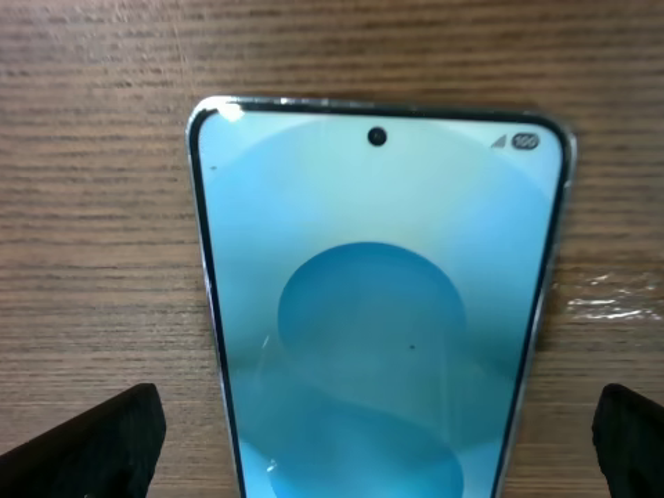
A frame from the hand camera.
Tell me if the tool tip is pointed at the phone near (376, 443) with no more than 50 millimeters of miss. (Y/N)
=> Y.
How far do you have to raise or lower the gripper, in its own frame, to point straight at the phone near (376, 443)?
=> Down 21 millimeters.
